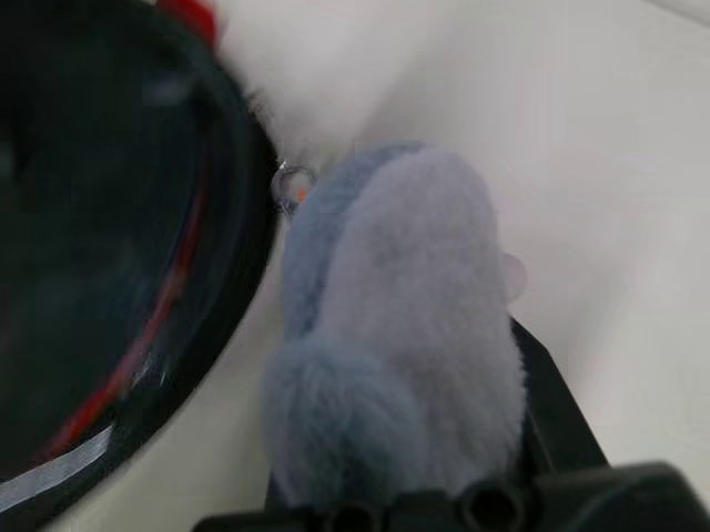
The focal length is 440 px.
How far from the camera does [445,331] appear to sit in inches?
2.43

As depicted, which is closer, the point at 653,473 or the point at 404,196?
the point at 653,473

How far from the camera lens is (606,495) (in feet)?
0.14

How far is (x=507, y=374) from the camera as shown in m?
0.06

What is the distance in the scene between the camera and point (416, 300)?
62 mm

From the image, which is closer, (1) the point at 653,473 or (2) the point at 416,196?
(1) the point at 653,473

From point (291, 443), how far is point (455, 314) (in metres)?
0.03

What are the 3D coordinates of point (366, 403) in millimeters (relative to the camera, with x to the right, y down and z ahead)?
(2, 20, 62)

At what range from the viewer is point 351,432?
0.06 meters

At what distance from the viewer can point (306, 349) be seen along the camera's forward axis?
0.07 m

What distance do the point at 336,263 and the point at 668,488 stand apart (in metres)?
0.05

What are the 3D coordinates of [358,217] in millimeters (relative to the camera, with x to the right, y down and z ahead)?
(1, -7, 65)

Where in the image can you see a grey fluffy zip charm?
(387,334)

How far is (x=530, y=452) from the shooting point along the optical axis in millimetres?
59

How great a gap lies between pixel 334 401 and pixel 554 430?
3.1cm

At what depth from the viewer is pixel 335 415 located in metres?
0.06
